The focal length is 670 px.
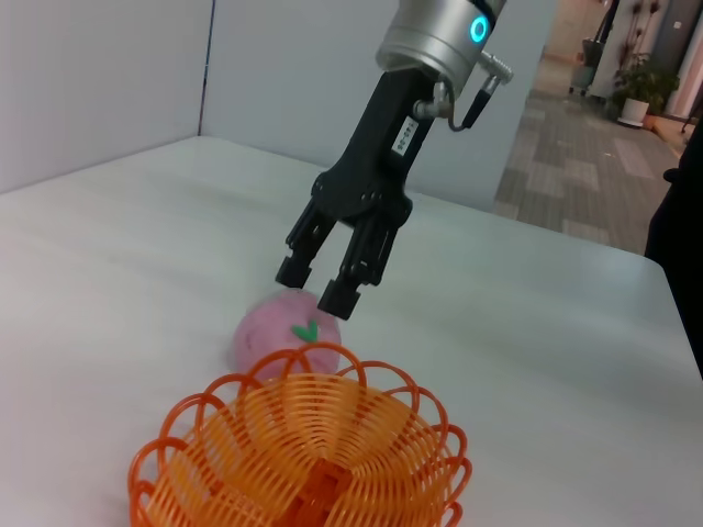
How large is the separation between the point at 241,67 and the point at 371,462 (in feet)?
1.998

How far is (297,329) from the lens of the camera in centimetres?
36.7

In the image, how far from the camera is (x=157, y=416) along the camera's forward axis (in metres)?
0.335

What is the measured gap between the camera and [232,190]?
26.16 inches

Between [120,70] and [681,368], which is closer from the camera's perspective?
[681,368]

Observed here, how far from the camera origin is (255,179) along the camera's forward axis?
0.708 meters

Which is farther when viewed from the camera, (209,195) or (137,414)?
(209,195)

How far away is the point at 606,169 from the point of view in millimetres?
3287

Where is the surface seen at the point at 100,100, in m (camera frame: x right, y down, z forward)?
(-0.226, -0.155, 0.627)

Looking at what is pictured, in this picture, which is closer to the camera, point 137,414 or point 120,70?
point 137,414

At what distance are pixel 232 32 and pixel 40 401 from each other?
559mm

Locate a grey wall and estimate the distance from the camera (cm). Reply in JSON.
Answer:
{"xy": [133, 77], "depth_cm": 66.4}

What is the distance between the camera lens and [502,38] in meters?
0.715

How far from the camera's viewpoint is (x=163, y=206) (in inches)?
23.14

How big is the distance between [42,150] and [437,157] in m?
0.419

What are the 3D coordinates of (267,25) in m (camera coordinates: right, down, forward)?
(-0.087, -0.275, 0.767)

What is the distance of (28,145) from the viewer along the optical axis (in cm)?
55.7

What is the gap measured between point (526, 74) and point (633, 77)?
3871mm
